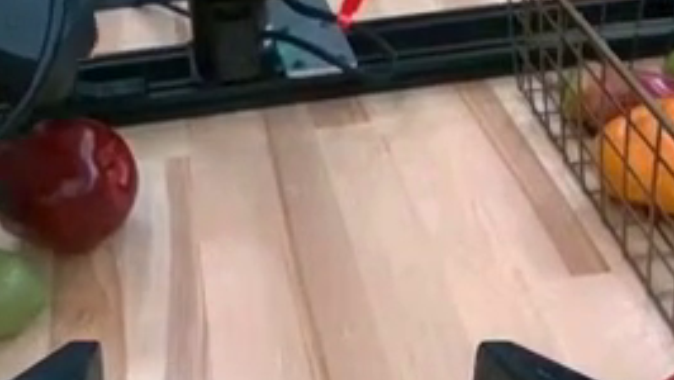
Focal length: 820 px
> Estimate the extra distance from the camera to point (323, 8) compared with point (449, 173). Tell me briefly.
Close to 8.6 centimeters.
> What's the camera's distance to point (150, 196)? Tell me briefly.
The depth is 51.6 centimeters.
> Looking at this photo, what's the depth of point (586, 143)? Tell me briefly.
Close to 55.0 centimeters.
> camera to point (168, 148) distance pls
Tell me briefly.
Roughly 55.7 centimeters from the viewpoint.
> Can you tell how far point (366, 241) is from the camera? Tell me briefly.
The camera is 48.1 centimeters from point (366, 241).
> what depth is point (508, 150) at
Tell me briefly.
It's 54.9 centimeters away.
> Q: distance between point (168, 148) and point (323, 8)? Tell me briefly.
I get 15.7 centimeters.
